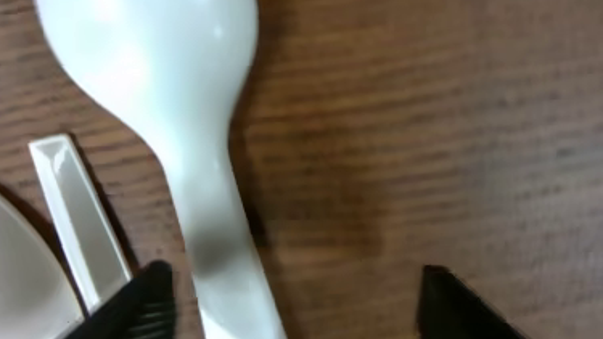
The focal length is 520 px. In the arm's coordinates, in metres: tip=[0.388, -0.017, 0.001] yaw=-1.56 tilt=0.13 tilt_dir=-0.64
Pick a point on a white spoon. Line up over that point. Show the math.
White spoon: pixel (148, 20)
Going straight down, the gripper lands at: (290, 244)
Offset right in the image ≈ -0.022 m
Offset up in the image ≈ 0.048 m
Image right, in the arm's axes = (cos(yaw), sin(yaw)) = (cos(-1.56), sin(-1.56)) = (0.011, -1.000)
Image up, in the arm's axes = (-sin(yaw), cos(yaw)) = (1.000, 0.011)
Move = offset right × image right + offset up × image up = -0.022 × (0.011, -1.000) + 0.048 × (1.000, 0.011) = (0.048, 0.023) m
Target = tip + move = (0.388, -0.017) + (0.048, 0.023) = (0.436, 0.006) m
Distance to move = √(0.048² + 0.023²) = 0.053 m
Lined up already (within 0.02 m)? 0.053 ≥ 0.02, so no
